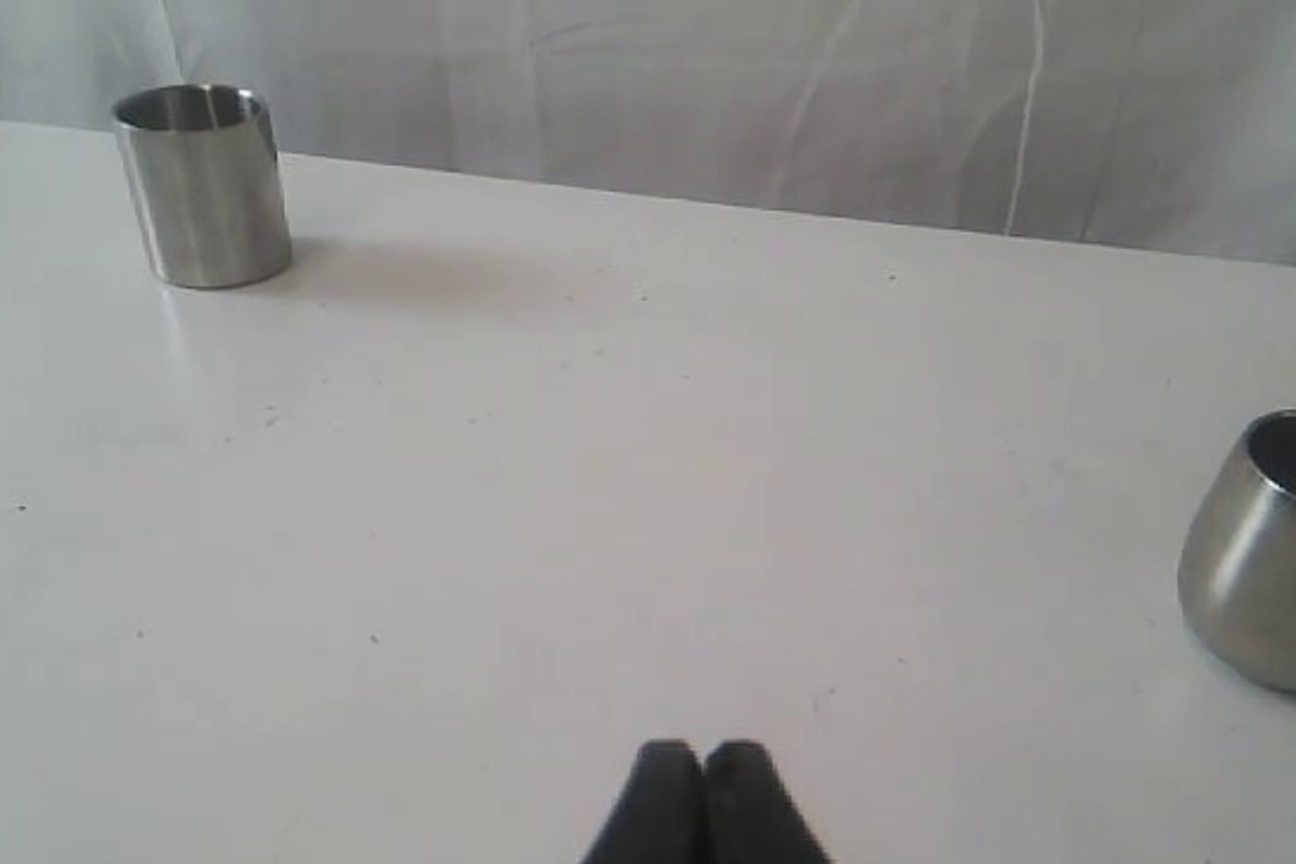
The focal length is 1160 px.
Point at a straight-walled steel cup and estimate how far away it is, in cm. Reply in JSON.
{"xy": [204, 181], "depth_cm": 56.7}
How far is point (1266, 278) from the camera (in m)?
0.708
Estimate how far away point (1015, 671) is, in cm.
39.7
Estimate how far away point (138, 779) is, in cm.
33.4
